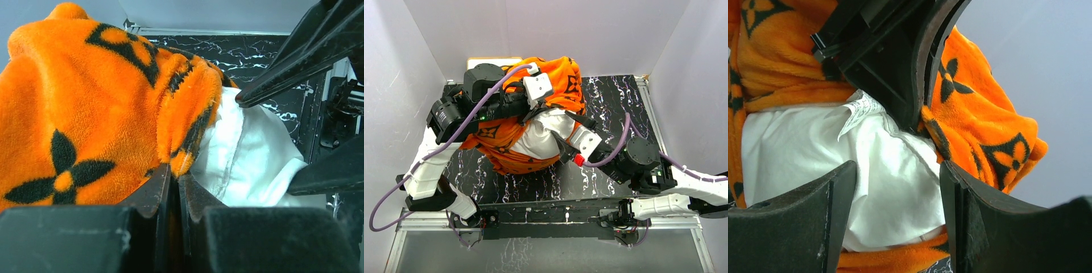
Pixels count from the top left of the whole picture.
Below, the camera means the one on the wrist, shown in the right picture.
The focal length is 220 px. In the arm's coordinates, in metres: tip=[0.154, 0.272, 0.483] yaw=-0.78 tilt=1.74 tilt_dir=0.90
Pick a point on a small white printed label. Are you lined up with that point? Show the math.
Small white printed label: pixel (861, 111)
Spot straight below the gripper: (888, 174)
Offset right in the picture ≈ -0.034 m
Offset up in the picture ≈ 0.028 m
Picture right, in the arm's axes = (cos(yaw), sin(yaw)) = (cos(-0.78), sin(-0.78)) = (0.711, -0.703)
Picture up, in the arm's axes = (-sin(yaw), cos(yaw)) = (0.703, 0.711)
Move = offset right × picture right + offset up × picture up = -0.034 × (0.711, -0.703) + 0.028 × (0.703, 0.711) = (-0.004, 0.044) m
Goal = tip + move = (0.154, 0.272) + (-0.004, 0.044) = (0.150, 0.316) m
Distance to move = √((-0.004)² + 0.044²) = 0.044 m
Lined up (within 0.02 m)? 0.044 ≥ 0.02, so no
